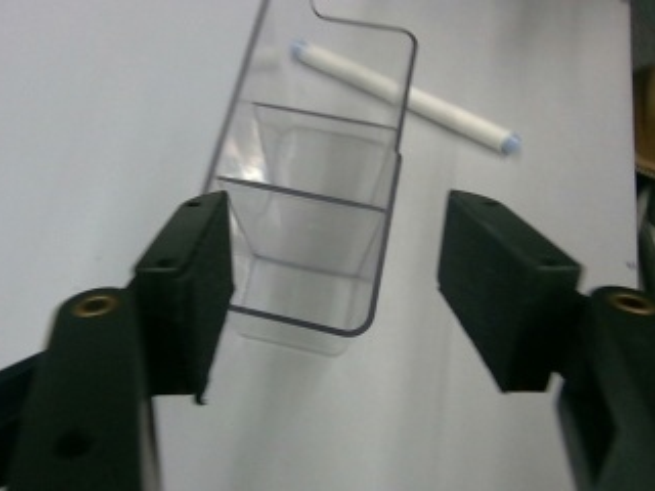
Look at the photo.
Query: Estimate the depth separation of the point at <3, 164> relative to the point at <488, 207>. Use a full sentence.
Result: Along the optical axis, the point at <3, 164> is offset behind the point at <488, 207> by 155 mm.
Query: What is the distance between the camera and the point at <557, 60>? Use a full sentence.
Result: Looking through the camera, the point at <557, 60> is about 280 mm away.
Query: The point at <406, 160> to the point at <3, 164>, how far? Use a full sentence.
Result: The vector from the point at <406, 160> to the point at <3, 164> has a length of 239 mm.
